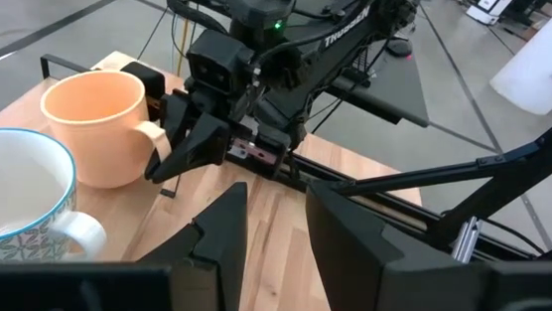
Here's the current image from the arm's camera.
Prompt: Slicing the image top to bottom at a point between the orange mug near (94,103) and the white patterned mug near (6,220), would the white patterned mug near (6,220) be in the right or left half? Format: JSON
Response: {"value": "left"}

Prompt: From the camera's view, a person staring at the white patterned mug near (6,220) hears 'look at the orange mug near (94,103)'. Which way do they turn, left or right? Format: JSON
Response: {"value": "right"}

